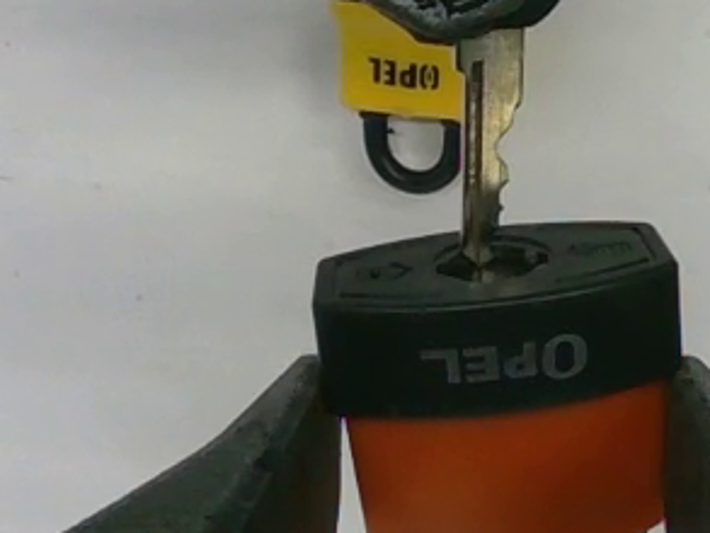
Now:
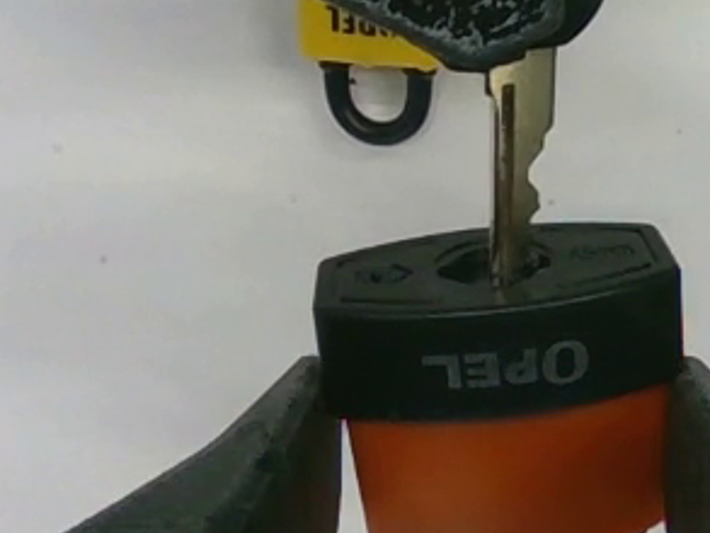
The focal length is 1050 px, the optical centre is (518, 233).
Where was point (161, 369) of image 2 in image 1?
[190, 406]
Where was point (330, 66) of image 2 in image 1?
[369, 116]
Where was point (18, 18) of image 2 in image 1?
[67, 60]
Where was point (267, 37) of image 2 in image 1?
[309, 87]
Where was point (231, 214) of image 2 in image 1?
[266, 256]
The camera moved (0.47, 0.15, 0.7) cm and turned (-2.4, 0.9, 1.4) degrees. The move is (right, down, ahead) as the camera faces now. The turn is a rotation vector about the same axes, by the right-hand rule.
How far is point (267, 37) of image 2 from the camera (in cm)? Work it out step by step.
Same point in image 1: (309, 87)
Lens distortion: small
Corrected for the turn = (309, 87) rotated by (2.4, -0.9, -1.4) degrees = (286, 47)
Shift in x = 286 - 267 = 19 px
Pixels from centre = 286 - 518 = -232 px
Depth = (focal length * move right - pixels from centre * move ahead) / shift = (1050 * 0.47 - (-232) * 0.7) / 19 = (493.5 - (-162.4)) / 19 = 655.9 / 19 = 34.5 cm
